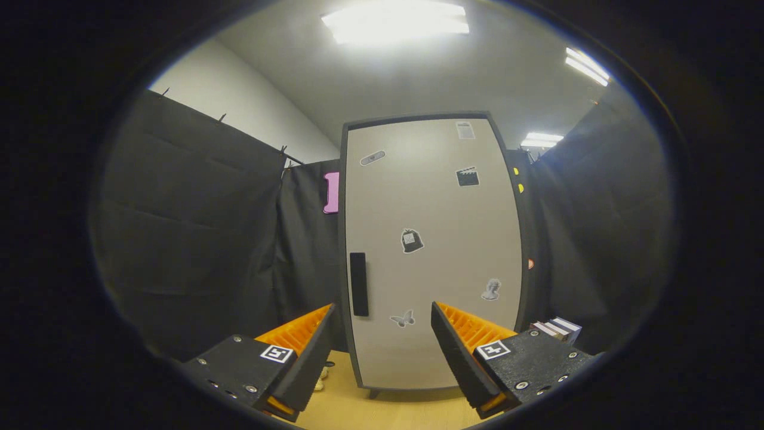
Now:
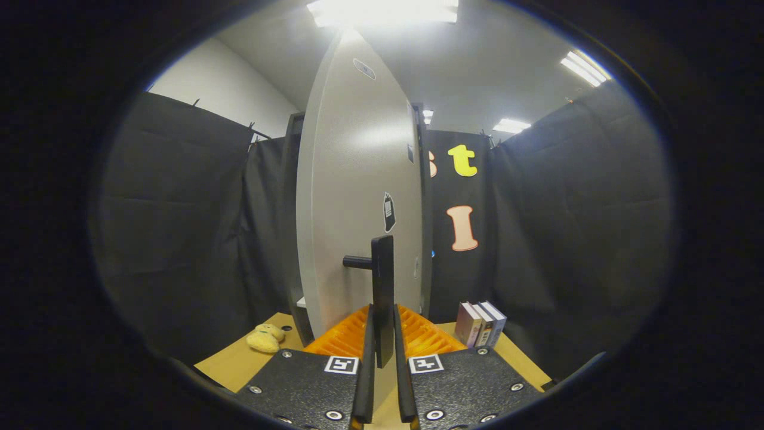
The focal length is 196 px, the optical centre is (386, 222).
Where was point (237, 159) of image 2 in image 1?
[270, 184]
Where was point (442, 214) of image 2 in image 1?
hidden
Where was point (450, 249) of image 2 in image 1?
hidden
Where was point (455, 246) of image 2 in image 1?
hidden
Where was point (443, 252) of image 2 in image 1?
hidden
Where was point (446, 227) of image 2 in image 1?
hidden
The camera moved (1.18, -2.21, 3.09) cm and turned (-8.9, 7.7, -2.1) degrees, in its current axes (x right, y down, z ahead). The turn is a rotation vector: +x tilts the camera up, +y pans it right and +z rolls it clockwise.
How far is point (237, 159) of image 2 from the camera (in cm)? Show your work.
Match in image 1: (270, 184)
Lens distortion: too large to triangulate
Depth ≈ 101.9 cm
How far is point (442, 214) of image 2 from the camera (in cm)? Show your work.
Match in image 1: hidden, so can't triangulate
Depth ≈ 118.5 cm
